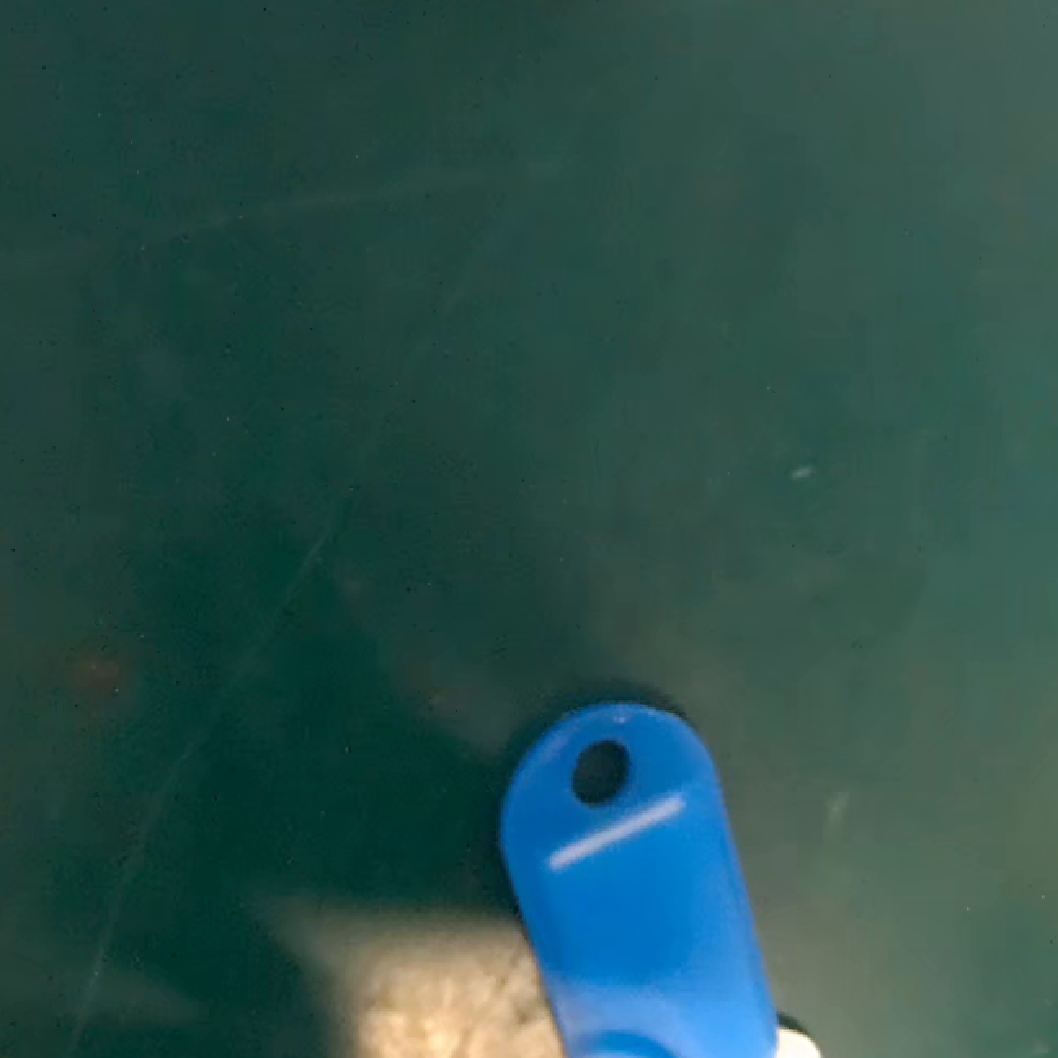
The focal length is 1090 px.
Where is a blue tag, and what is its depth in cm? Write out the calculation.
Pixel: (613, 820)
Endpoints: (535, 951), (744, 894)
Span in the image = √((744 - 535)² + (951 - 894)²) = 217 px
Actual span ≈ 2.0 cm
Depth = focal length · actual span / span in the image = 1090 · 2.0 / 217 = 10.0 cm
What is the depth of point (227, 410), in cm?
8.7
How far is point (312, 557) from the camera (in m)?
0.093
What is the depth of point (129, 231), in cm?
8.2
